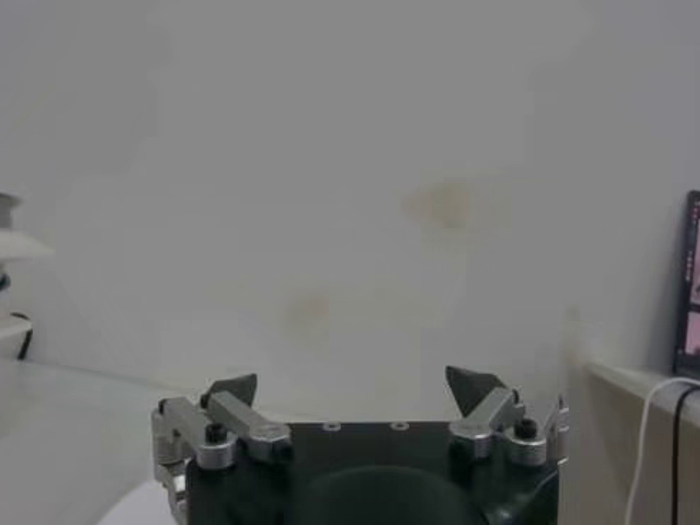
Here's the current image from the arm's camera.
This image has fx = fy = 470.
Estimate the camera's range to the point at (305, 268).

The camera is 63.6 cm from the point at (305, 268).

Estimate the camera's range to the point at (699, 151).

The camera is 68.3 cm from the point at (699, 151).

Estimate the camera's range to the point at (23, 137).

The camera is 61.2 cm from the point at (23, 137).

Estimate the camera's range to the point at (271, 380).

The camera is 63.4 cm from the point at (271, 380).

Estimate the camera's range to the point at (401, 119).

The camera is 64.4 cm from the point at (401, 119).

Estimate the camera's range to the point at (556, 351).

The camera is 66.7 cm from the point at (556, 351).

